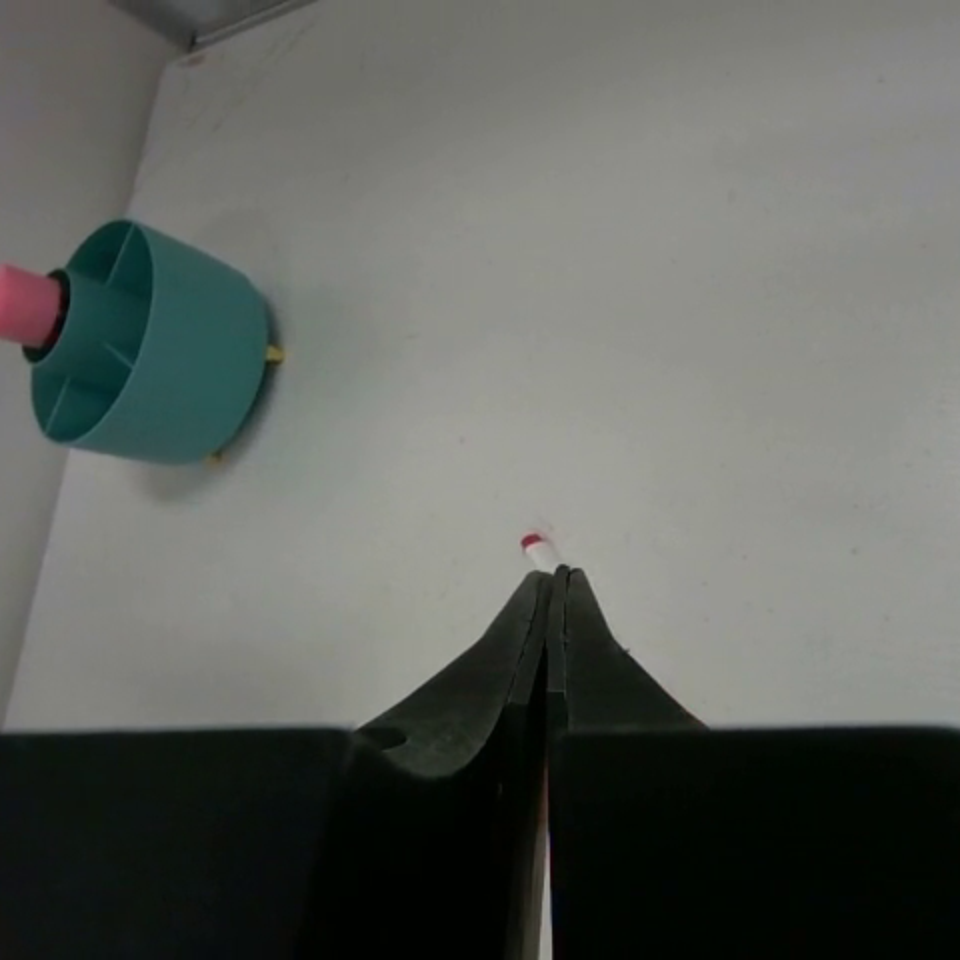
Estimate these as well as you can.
Operator: You're trying to reach the pink stub at (11,301). Move left or right?
1. left 2. right
Robot: 1.
Operator: Please estimate how far the pink stub at (11,301) lies ahead of the gripper tips along its pointing axis.
1. 199 millimeters 2. 279 millimeters
Robot: 2.
